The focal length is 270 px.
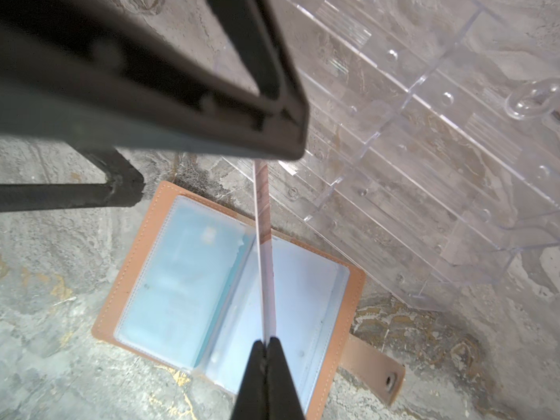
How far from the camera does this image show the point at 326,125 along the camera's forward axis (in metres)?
0.212

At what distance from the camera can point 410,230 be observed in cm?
20.9

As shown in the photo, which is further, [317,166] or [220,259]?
[317,166]

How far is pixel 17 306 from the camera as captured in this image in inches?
6.74

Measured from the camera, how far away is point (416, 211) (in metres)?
0.212

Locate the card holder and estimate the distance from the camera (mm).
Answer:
[146, 256], 178 mm

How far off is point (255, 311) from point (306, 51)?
0.193 meters

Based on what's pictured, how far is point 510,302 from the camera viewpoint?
0.695 feet

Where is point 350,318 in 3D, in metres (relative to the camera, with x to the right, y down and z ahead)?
(0.049, 0.072, 0.192)

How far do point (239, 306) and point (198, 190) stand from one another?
8.3 centimetres

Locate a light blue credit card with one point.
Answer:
[181,265]

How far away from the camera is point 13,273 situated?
0.173m

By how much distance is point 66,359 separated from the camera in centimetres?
17.2

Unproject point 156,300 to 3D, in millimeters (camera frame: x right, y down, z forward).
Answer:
(-81, 55, 171)

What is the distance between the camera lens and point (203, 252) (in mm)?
178

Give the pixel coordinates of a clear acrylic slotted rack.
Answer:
[437,134]

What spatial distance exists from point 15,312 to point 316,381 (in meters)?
0.207

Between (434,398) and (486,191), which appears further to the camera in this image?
(486,191)

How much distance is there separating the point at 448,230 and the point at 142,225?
230 millimetres
